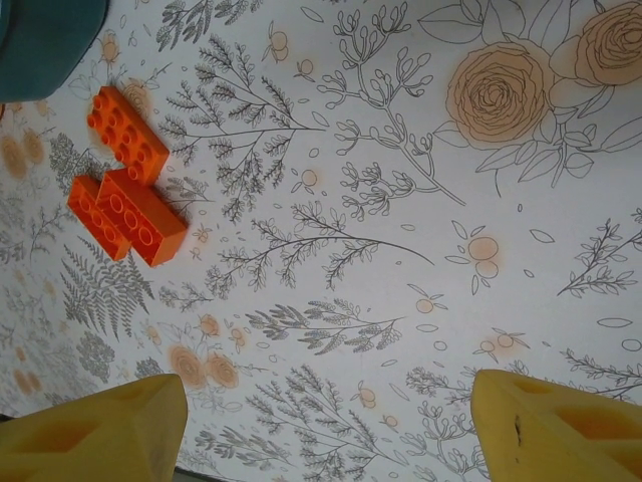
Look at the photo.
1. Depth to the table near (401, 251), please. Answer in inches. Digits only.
7.7
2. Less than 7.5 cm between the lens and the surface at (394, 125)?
no
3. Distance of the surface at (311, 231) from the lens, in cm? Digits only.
22.0
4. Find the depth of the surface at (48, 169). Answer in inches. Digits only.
13.1
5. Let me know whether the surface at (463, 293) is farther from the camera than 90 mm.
yes
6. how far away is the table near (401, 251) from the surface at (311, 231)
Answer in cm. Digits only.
5.2
